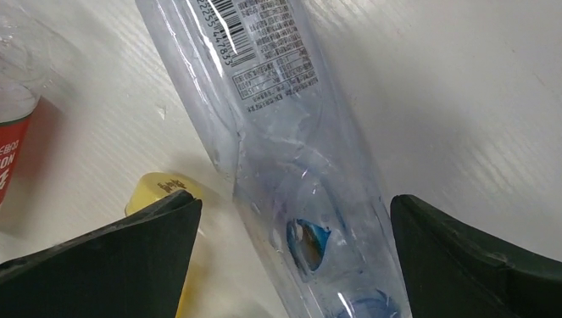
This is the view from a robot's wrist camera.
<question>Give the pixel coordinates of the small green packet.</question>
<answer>no small green packet visible</answer>
<question>At what distance from the camera does pixel x=114, y=214 appear in inches? Leave out the unit.</question>
<answer>8.0</answer>
<question>Tell me the distance from the camera to pixel x=192, y=141. Report lengths in inches. Leave out the unit.</question>
<answer>7.2</answer>
